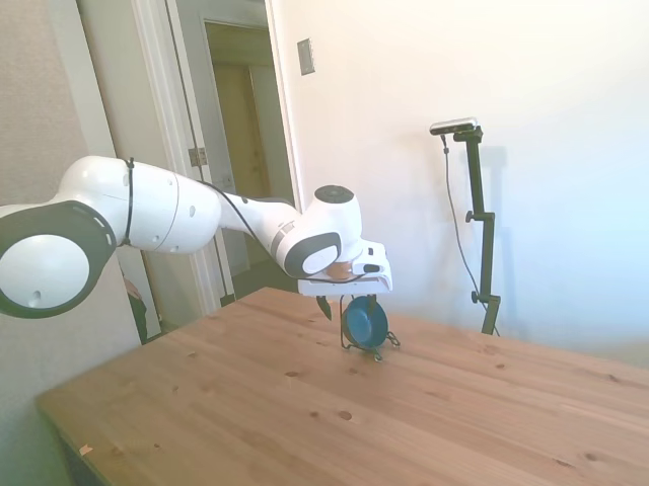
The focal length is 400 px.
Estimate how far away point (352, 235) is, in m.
0.71
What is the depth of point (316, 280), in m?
0.82
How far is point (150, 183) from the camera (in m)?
0.47
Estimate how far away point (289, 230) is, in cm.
67.6
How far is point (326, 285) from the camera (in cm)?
82.7
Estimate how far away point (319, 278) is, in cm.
82.0
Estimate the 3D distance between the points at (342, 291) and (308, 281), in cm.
7.3
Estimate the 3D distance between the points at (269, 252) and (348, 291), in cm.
21.1
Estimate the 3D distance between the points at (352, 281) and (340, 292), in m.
0.04
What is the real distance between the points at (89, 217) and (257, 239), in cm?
35.0
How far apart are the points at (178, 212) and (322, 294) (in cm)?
42.2
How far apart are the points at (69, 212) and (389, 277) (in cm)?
56.3
